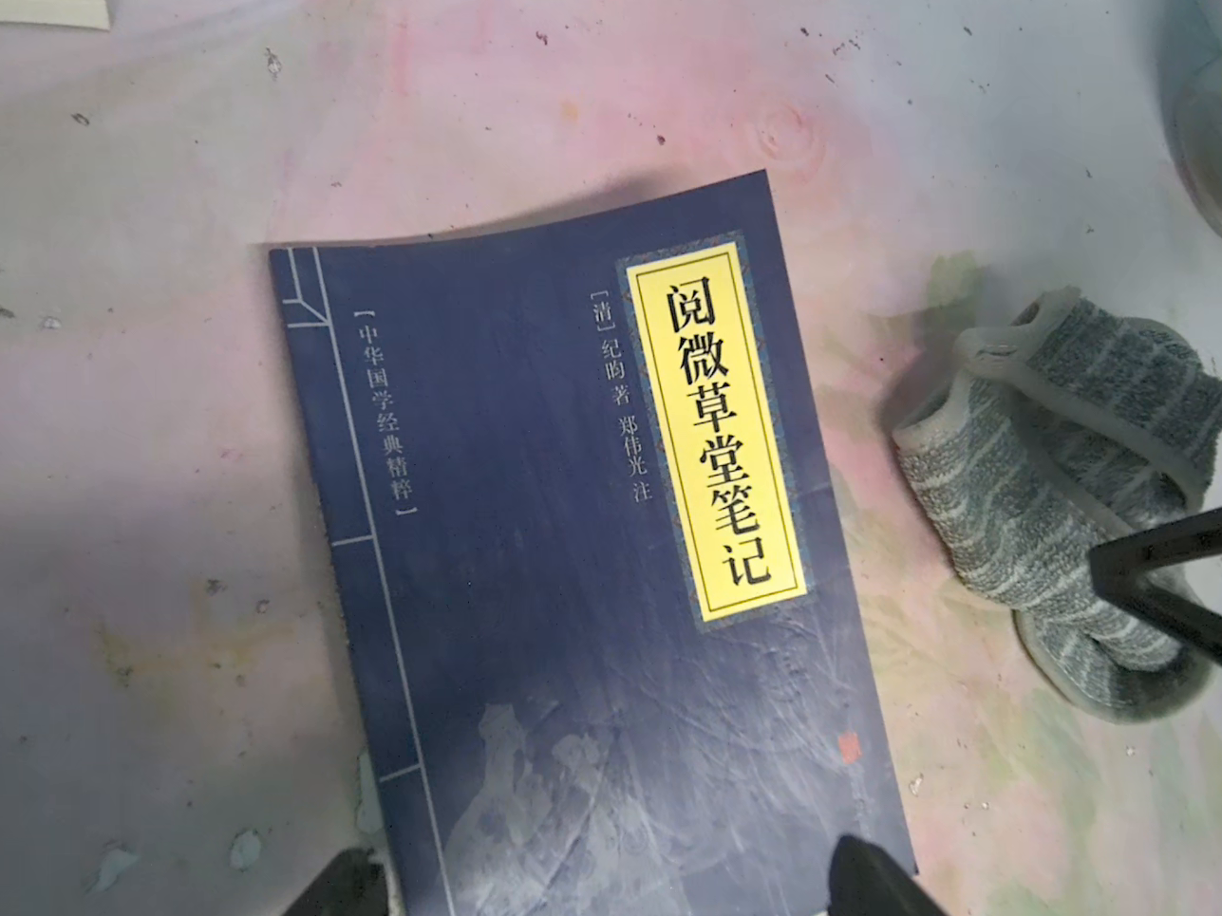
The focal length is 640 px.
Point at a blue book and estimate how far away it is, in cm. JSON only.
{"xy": [554, 574], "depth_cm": 15.7}
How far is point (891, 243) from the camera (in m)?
0.25
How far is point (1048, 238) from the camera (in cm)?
28.8
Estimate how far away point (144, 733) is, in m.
0.13
